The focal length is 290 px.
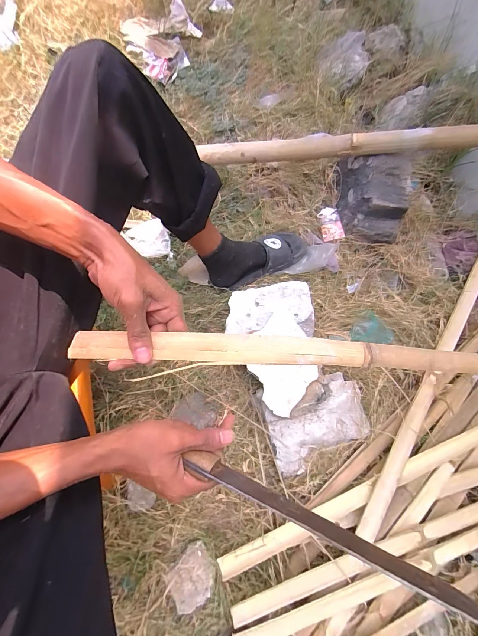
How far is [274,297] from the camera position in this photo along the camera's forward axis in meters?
0.627

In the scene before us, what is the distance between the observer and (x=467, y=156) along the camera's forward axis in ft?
2.444

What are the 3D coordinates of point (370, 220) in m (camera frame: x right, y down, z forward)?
(0.324, -0.241, 0.726)

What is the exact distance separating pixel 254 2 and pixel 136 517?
1.720m

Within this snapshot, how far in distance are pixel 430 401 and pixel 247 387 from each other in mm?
362

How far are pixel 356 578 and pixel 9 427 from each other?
0.555 metres

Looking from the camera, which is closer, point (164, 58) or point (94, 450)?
point (94, 450)

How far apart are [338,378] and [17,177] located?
1.890ft

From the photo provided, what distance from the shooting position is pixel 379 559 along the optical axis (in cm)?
23.6

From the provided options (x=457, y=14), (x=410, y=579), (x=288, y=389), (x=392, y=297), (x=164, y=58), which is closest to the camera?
(x=410, y=579)

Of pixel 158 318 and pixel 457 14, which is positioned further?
pixel 457 14

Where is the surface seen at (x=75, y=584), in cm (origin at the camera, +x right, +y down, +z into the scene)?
(-13.9, 22.8, 25.1)

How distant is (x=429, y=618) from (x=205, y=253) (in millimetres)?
761

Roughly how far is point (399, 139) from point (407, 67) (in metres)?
0.527

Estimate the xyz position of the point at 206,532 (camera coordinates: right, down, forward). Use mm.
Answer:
(-60, 403, 553)

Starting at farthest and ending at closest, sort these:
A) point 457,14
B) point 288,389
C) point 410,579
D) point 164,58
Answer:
1. point 164,58
2. point 457,14
3. point 288,389
4. point 410,579

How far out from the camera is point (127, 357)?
28.4cm

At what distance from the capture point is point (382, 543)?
0.497 meters

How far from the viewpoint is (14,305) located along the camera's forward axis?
0.334m

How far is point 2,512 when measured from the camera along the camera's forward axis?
250mm

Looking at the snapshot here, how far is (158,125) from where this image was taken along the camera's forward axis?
0.405 metres

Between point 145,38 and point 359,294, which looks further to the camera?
point 145,38

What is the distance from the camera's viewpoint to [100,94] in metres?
0.344
